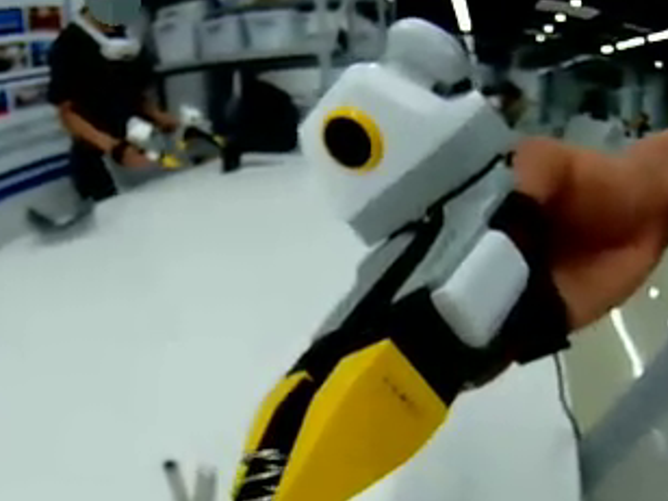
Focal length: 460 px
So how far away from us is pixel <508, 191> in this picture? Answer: Roughly 5.9 inches.
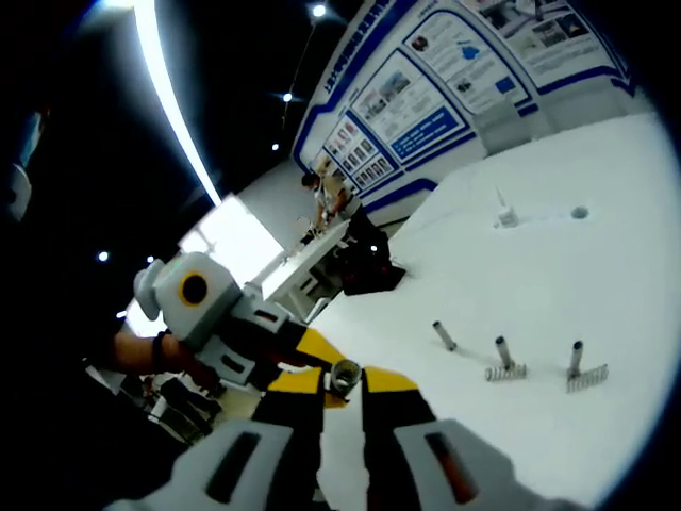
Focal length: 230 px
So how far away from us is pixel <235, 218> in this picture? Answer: Roughly 160.9 inches.
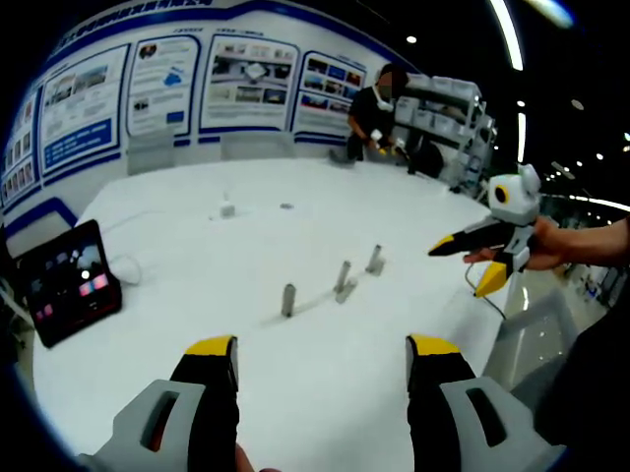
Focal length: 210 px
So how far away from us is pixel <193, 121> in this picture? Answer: Roughly 57.5 inches.
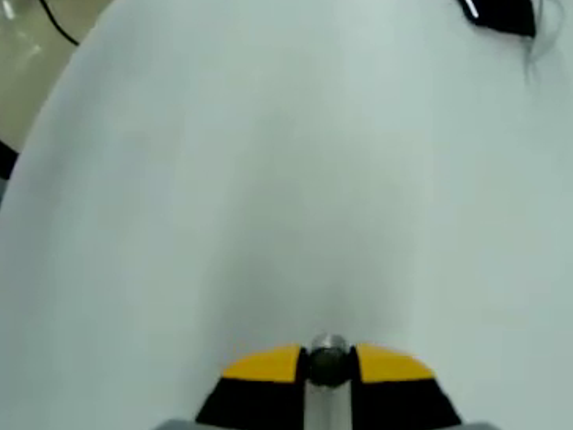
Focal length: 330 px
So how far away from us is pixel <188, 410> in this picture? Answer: Roughly 5.8 inches.
